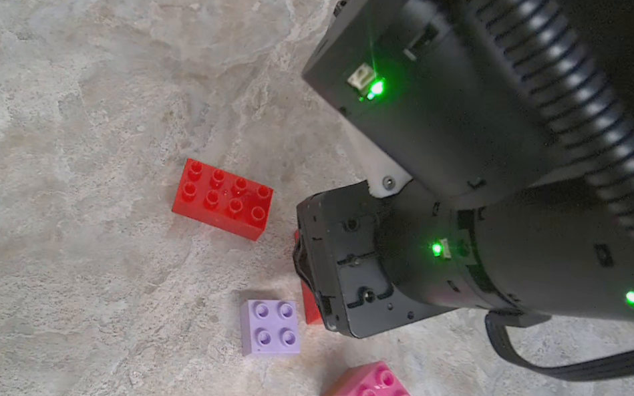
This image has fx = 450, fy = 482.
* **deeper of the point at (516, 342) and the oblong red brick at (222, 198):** The point at (516, 342)
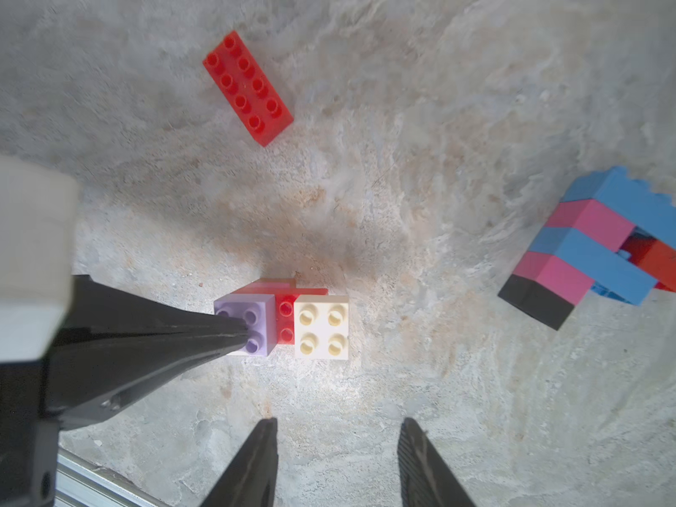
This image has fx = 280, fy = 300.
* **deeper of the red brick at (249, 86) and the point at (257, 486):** The red brick at (249, 86)
